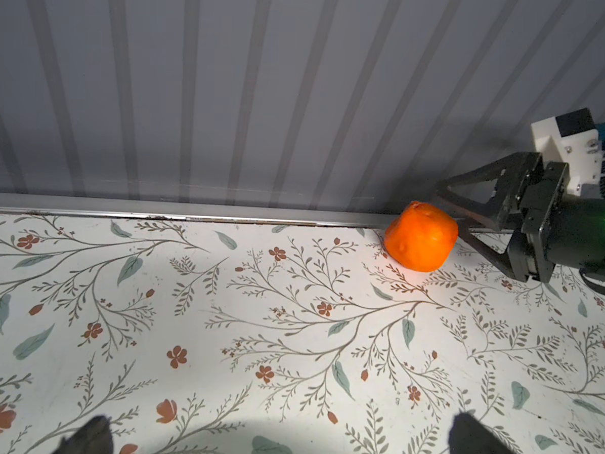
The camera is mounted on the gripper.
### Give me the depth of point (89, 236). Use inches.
about 13 inches

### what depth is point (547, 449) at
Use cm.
about 32 centimetres

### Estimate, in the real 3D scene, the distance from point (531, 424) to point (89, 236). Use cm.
about 45 centimetres

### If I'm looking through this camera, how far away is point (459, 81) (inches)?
about 15 inches

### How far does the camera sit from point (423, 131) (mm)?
about 422 millimetres

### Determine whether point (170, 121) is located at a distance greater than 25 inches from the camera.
nope

